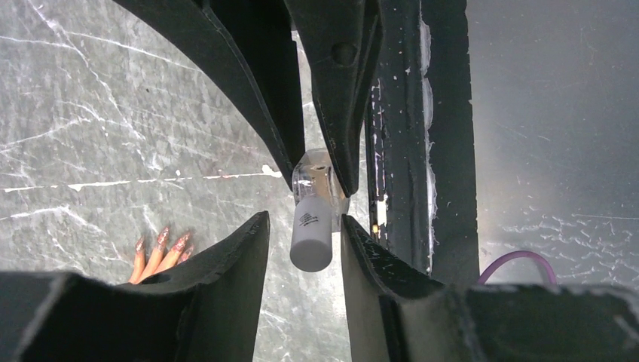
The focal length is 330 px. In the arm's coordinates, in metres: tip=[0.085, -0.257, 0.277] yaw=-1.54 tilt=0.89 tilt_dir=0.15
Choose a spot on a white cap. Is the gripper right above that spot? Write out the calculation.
White cap: at (312, 243)
Going straight down, the gripper lands at: (305, 221)
Error right in the image ≈ 0.009 m
Error up in the image ≈ -0.004 m
Image right, in the arm's axes = (cos(yaw), sin(yaw)) = (cos(-1.54), sin(-1.54)) = (0.031, -1.000)
Image up, in the arm's axes = (-sin(yaw), cos(yaw)) = (1.000, 0.031)
Move = error right × image right + error up × image up = 0.009 × (0.031, -1.000) + (-0.004) × (1.000, 0.031) = (-0.004, -0.009) m
New position = tip + move = (0.085, -0.257) + (-0.004, -0.009) = (0.081, -0.266) m
Distance to move = √((-0.004)² + (-0.009)²) = 0.010 m
Lined up (within 0.02 m)? 0.010 < 0.02, so yes
